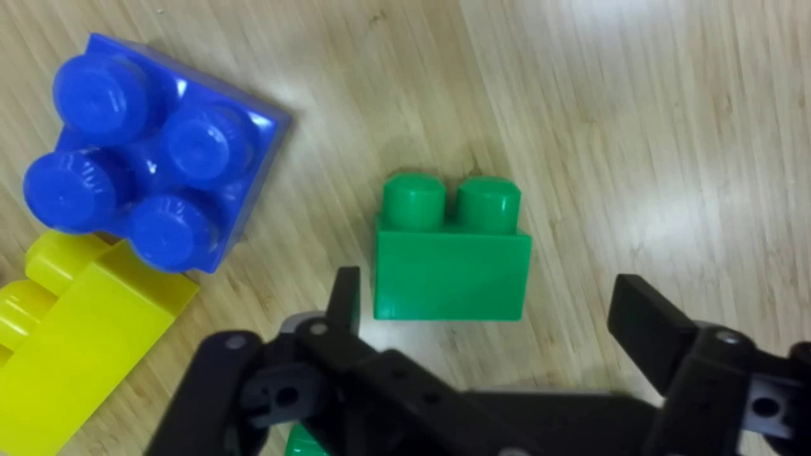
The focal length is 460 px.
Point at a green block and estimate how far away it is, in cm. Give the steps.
Pixel: (451, 273)
Edge pixels: (375, 245), (531, 250)
Size in the image = √((531 - 375)² + (250 - 245)²) = 156 px
Real size ≈ 6.2 cm
Distance = focal length × real size / size in the image = 460 × 6.2 / 156 = 18.3 cm
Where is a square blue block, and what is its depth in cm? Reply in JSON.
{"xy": [158, 152], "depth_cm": 15.2}
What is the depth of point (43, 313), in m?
0.183
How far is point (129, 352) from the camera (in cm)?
18.2
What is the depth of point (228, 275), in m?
0.209
